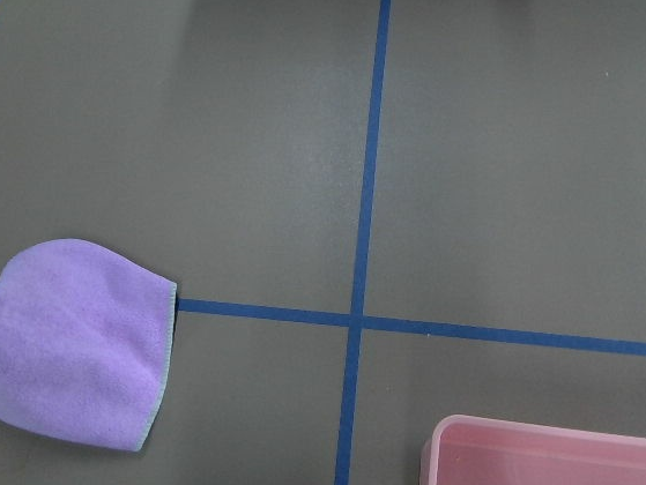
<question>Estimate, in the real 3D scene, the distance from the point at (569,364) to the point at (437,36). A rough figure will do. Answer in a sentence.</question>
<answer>In the real scene, the point at (569,364) and the point at (437,36) are separated by 13 in, point to point.</answer>
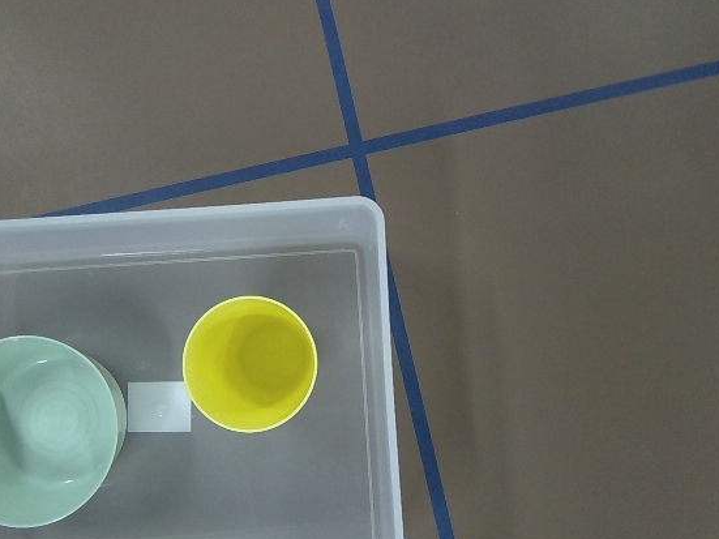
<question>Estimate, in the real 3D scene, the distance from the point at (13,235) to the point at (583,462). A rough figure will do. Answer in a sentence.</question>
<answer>In the real scene, the point at (13,235) and the point at (583,462) are separated by 15 in, point to point.</answer>
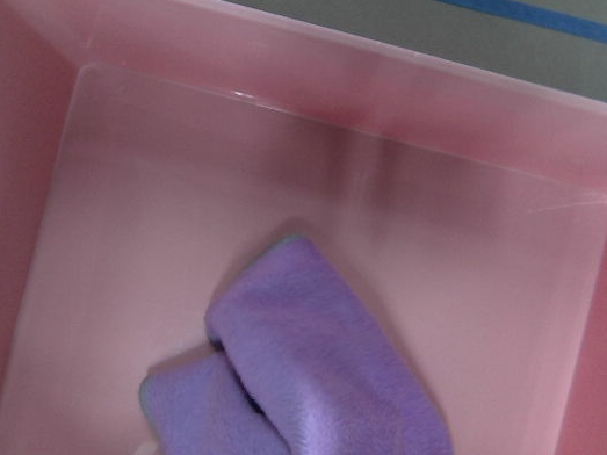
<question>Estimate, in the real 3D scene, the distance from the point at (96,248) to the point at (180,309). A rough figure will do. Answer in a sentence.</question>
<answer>In the real scene, the point at (96,248) and the point at (180,309) are separated by 2 in, point to point.</answer>
